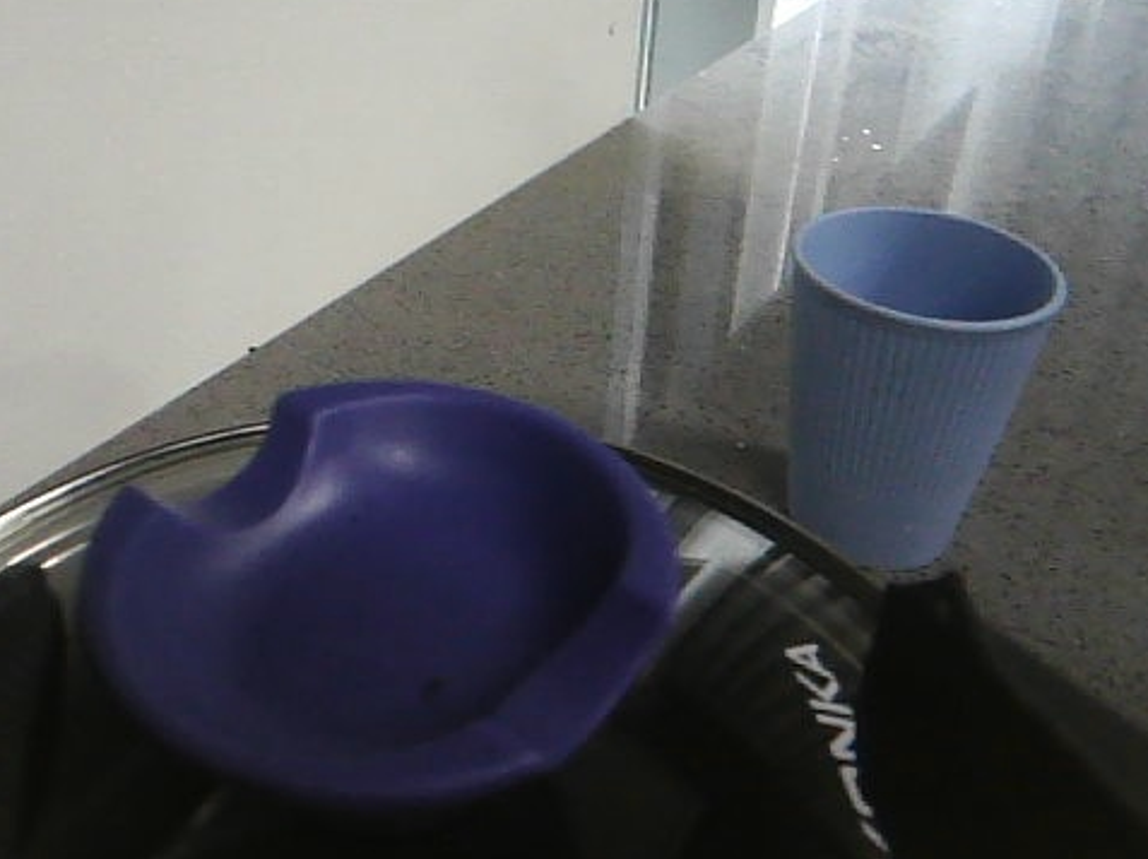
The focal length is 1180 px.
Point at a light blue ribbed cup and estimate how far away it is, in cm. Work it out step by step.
Location: (901, 386)
Edges: (795, 334), (1002, 430)
Size in pixels = sqrt((1002 - 795)^2 + (430 - 334)^2) = 228 px
True size: about 7.2 cm
Depth = focal length * true size / size in pixels = 1180 * 7.2 / 228 = 37.3 cm
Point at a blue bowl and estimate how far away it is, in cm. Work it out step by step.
Location: (400, 619)
Edges: (83, 595), (675, 595)
Size in pixels = 675 - 83 = 592 px
True size: about 6.1 cm
Depth = focal length * true size / size in pixels = 1180 * 6.1 / 592 = 12.2 cm
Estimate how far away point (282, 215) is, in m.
0.523
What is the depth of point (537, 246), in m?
0.623
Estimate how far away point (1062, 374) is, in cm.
52.8
